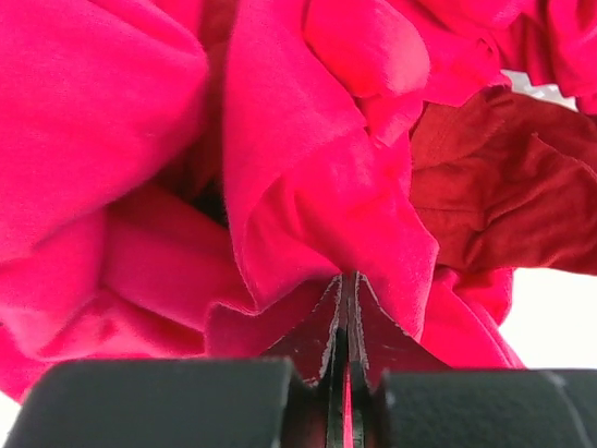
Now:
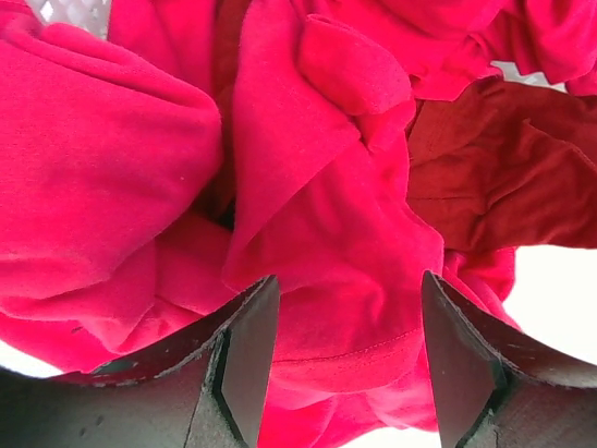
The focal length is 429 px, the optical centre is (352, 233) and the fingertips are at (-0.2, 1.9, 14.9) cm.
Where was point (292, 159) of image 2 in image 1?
[290, 133]
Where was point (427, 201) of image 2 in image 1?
[424, 210]
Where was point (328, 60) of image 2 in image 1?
[341, 26]
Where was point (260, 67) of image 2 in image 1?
[262, 23]
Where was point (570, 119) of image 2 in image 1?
[579, 137]
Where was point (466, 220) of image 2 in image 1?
[463, 236]
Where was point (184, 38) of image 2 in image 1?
out of view
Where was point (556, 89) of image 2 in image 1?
[565, 106]
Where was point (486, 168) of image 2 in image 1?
[488, 182]
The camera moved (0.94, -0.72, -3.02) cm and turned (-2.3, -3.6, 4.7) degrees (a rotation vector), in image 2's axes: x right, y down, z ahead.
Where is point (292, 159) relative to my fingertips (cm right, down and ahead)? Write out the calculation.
Match in image 1: (290, 133)
Lens distortion: small
With the camera's turn undone = (290, 133) rotated by (2.3, 3.6, -4.7) degrees = (308, 120)
Shift in y = 120 - 159 = -39 px
Pixels from centre = 120 - 233 = -113 px
Depth = (focal length * move down - pixels from centre * move ahead) / shift = (429 * (-0.72) - (-113) * (-3.02)) / (-39) = (-308.88 - 341.26) / (-39) = -650.14 / (-39) = 16.7 cm
Right of the camera = (x - centre x) * depth / focal length = (292 - 352) * 16.7 / 429 = -2.3 cm
Down from the camera = (y - centre y) * depth / focal length = (159 - 233) * 16.7 / 429 = -2.9 cm
From the fingertips = (right, down, depth) - fingertips = (-2.3, -2.9, 16.7) - (-0.2, 1.9, 14.9) = (-2.1, -4.8, 1.8) cm
Would closing now pinch that exact spot? no
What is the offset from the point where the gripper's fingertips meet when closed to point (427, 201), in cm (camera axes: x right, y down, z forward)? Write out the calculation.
Match in image 1: (424, 210)
Lens distortion: small
With the camera's turn undone = (424, 210) rotated by (2.3, 3.6, -4.7) degrees = (449, 185)
Shift in x = 449 - 427 = 22 px
Pixels from centre = 449 - 352 = 97 px
Depth = (focal length * move right - pixels from centre * move ahead) / shift = (429 * 0.94 - 97 * (-3.02)) / 22 = (403.26 - (-292.94)) / 22 = 696.2 / 22 = 31.6 cm
Right of the camera = (x - centre x) * depth / focal length = (427 - 352) * 31.6 / 429 = 5.5 cm
Down from the camera = (y - centre y) * depth / focal length = (201 - 233) * 31.6 / 429 = -2.4 cm
From the fingertips = (right, down, depth) - fingertips = (5.5, -2.4, 31.6) - (-0.2, 1.9, 14.9) = (5.7, -4.3, 16.7) cm
Would closing now pinch that exact spot? no
